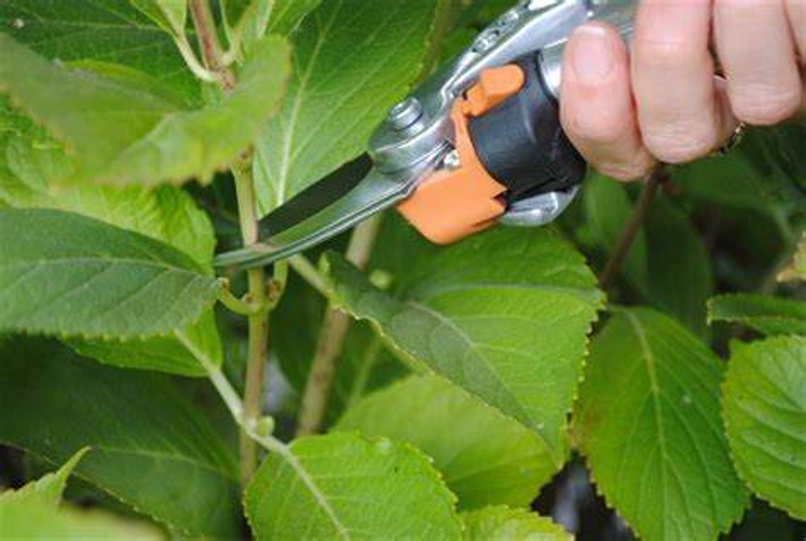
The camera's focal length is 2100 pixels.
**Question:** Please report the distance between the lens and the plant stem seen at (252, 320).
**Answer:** Along the camera's viewing axis, the plant stem seen at (252, 320) is 57.5 centimeters out.

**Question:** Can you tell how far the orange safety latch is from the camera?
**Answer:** The orange safety latch lies at roughly 54.7 centimeters from the camera.

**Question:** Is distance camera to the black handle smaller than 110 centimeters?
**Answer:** Yes.

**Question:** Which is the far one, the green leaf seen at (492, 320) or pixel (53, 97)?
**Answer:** Between the green leaf seen at (492, 320) and pixel (53, 97), the one lying at greater depth is the green leaf seen at (492, 320).

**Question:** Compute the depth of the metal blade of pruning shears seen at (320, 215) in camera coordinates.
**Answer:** From where the picture was taken, the metal blade of pruning shears seen at (320, 215) is about 55.1 centimeters away.

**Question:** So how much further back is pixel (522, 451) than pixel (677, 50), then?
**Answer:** Relative to pixel (677, 50), pixel (522, 451) is further back by 11.2 centimeters.

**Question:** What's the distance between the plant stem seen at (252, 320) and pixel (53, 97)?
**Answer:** The plant stem seen at (252, 320) and pixel (53, 97) are 13.2 centimeters apart.

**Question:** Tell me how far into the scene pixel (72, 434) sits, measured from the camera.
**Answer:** From the lens, pixel (72, 434) is about 58.1 centimeters away.

